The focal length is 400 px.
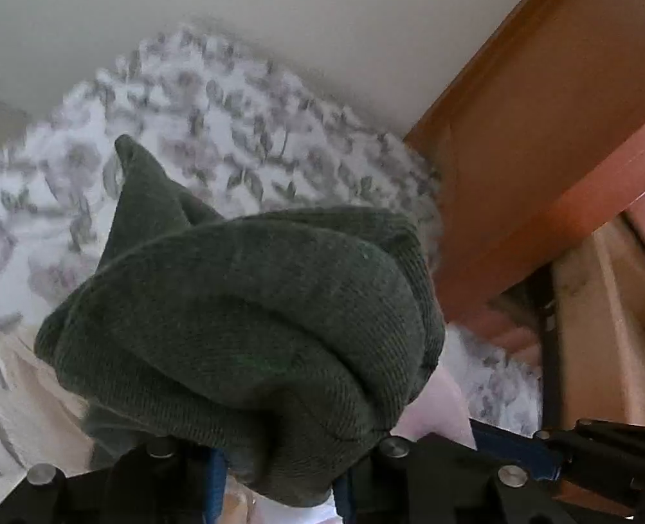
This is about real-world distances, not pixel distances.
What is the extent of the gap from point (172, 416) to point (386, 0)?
0.592 m

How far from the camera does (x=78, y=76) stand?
2.165ft

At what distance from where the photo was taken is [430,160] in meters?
0.633

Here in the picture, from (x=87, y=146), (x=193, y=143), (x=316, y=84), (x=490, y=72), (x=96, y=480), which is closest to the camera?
(x=96, y=480)

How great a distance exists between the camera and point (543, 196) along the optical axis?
253mm

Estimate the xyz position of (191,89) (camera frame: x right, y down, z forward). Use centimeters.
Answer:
(-16.3, -22.5, 45.4)

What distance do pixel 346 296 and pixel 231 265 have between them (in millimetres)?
20

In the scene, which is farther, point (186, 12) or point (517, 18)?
point (186, 12)

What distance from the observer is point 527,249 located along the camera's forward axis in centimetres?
27.2

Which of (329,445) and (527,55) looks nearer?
(329,445)

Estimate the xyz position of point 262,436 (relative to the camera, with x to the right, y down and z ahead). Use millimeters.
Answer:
(-11, 35, 73)

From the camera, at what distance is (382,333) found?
65 mm

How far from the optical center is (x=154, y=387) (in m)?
0.069

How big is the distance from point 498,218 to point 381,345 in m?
0.292

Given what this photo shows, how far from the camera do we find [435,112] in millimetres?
585

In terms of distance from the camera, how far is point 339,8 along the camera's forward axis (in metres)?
0.500

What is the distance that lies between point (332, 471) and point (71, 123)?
1.412 ft

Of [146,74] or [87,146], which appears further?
[146,74]

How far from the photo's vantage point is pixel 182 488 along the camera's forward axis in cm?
6.2

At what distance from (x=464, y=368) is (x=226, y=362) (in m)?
0.442

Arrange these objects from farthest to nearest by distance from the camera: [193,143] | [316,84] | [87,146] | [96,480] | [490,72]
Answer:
[316,84] > [490,72] > [193,143] > [87,146] > [96,480]

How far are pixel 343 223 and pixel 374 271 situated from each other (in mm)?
11

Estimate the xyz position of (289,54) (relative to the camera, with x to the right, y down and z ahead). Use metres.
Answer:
(-0.045, -0.337, 0.576)
